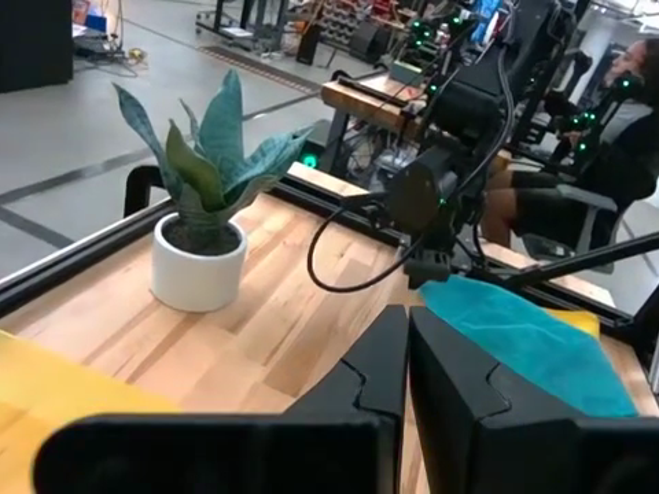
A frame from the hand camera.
Would the translucent yellow bin at column 11, row 391 remain out of reach after the fingertips travel 30 inches straight toward it? Return a boolean. Answer: False
Which way in the image, up or down, should the robot move the translucent yellow bin at column 11, row 391 to put it at the teal plant at column 216, row 180? Answer: up
If the goal is to move the gripper toward the teal plant at column 216, row 180, is the correct sideways direction left or right? Answer: left
